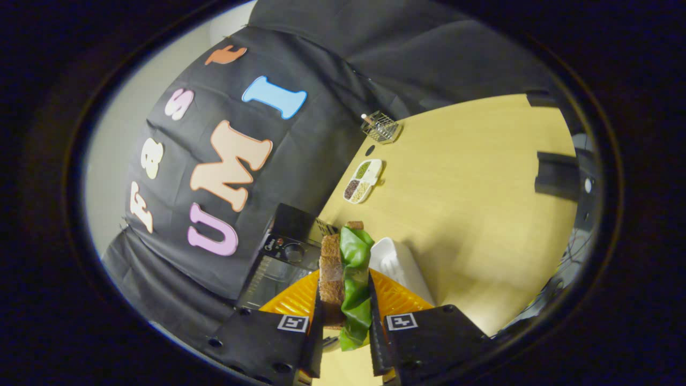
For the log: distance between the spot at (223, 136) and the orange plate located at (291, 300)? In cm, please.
79.1 centimeters
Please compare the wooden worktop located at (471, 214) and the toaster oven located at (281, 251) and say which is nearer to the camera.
the wooden worktop
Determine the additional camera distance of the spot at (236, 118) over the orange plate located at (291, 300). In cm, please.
48.2 centimeters
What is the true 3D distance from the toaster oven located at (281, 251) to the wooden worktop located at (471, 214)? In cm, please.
30.8 centimeters
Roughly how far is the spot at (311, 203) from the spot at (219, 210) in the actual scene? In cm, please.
44.3 centimeters
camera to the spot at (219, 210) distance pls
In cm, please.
64.6 centimeters
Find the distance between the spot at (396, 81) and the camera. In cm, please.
64.8 centimeters
